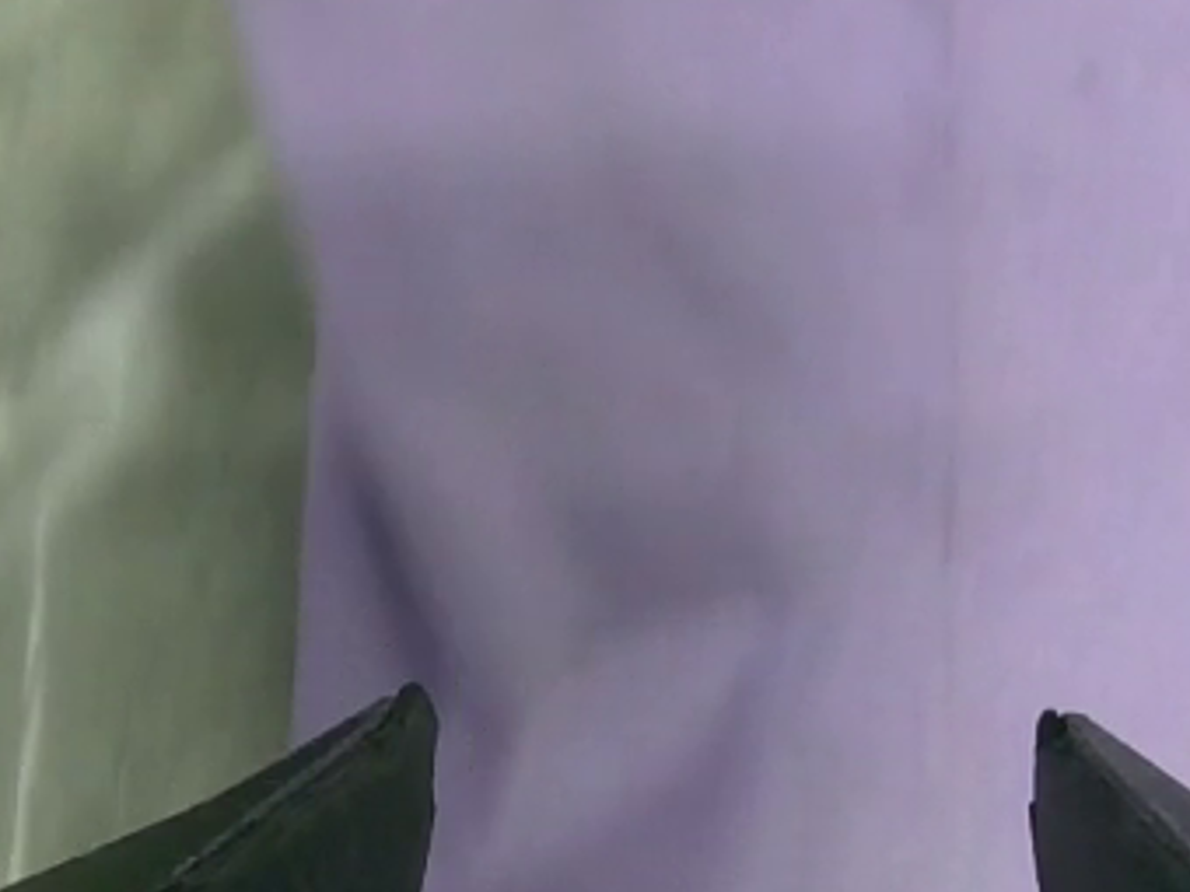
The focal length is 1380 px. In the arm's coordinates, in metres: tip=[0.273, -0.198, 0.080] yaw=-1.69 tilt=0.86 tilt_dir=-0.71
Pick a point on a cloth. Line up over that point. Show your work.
Cloth: pixel (887, 176)
Going straight down, the gripper lands at: (502, 610)
Offset right in the picture ≈ 0.066 m
Offset up in the picture ≈ 0.065 m
Picture right, in the arm's axes = (cos(yaw), sin(yaw)) = (cos(-1.69), sin(-1.69)) = (-0.119, -0.993)
Picture up, in the arm's axes = (-sin(yaw), cos(yaw)) = (0.993, -0.119)
Move = offset right × picture right + offset up × picture up = 0.066 × (-0.119, -0.993) + 0.065 × (0.993, -0.119) = (0.057, -0.073) m
New position = tip + move = (0.273, -0.198) + (0.057, -0.073) = (0.330, -0.271) m
Distance to move = √(0.057² + (-0.073)²) = 0.093 m
Already lined up (within 0.02 m)? 0.093 ≥ 0.02, so no
